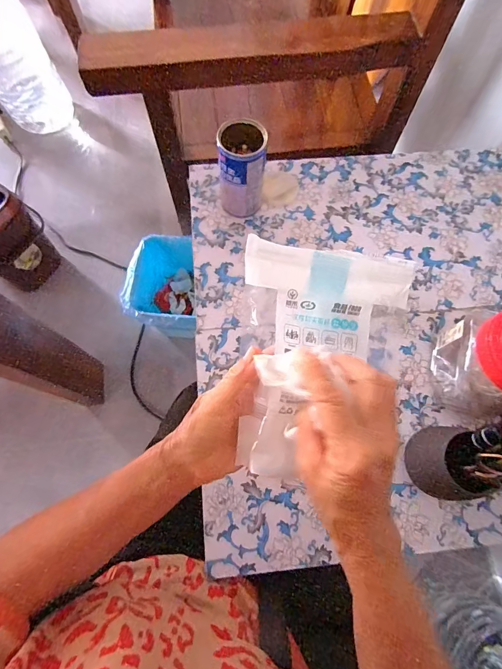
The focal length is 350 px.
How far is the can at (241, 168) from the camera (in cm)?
50.0
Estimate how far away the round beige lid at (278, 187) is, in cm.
57.0
